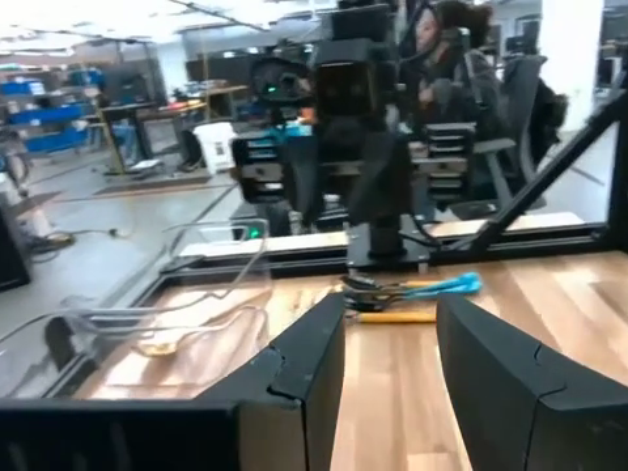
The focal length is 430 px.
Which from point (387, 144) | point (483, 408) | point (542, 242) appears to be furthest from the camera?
point (542, 242)

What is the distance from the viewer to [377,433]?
0.375 m

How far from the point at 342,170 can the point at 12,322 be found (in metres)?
2.855

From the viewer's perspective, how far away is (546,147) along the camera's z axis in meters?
1.845

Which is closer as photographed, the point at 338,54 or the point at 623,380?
the point at 338,54

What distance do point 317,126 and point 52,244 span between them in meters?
3.979

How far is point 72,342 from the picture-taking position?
563 mm

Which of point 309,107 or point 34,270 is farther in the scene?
point 34,270

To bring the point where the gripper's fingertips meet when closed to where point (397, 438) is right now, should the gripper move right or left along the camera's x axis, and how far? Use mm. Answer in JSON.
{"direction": "right", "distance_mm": 52}

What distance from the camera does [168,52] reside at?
16.061 ft

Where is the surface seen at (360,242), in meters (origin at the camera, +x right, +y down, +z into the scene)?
(0.080, 0.012, 0.716)

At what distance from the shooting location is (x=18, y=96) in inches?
188.86

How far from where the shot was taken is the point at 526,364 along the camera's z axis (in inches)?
2.54

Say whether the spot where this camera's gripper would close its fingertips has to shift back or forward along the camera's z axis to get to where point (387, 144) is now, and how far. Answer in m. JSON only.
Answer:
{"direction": "forward", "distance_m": 0.186}

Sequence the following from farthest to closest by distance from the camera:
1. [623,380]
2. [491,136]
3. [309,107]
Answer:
[491,136] > [623,380] > [309,107]

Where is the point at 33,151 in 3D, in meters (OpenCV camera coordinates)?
(-3.071, -0.929, 4.960)

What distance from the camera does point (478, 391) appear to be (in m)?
0.077

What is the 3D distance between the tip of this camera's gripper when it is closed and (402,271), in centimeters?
55.2

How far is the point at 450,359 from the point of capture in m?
0.091

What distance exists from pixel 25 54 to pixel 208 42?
6.111ft

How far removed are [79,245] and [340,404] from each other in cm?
375.3

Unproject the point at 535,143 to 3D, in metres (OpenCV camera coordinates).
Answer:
(1.020, -0.425, 1.854)

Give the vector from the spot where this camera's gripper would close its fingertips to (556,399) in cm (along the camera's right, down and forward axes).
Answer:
(1.2, 0.2, -5.4)

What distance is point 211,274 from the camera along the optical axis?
0.715 metres

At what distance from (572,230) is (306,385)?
2.382ft

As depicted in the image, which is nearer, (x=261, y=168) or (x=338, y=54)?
(x=338, y=54)

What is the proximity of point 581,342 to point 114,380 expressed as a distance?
0.531 m
